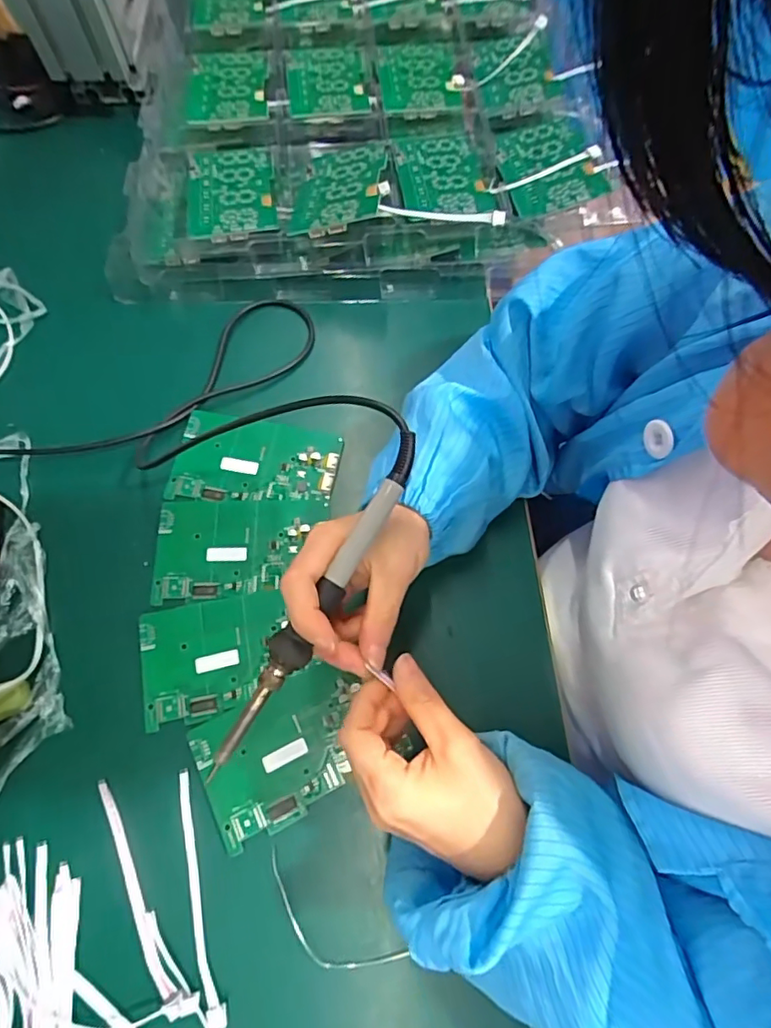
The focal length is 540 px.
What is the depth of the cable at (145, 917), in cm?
33.0
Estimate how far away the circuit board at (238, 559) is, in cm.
41.6
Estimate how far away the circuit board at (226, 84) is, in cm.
57.6
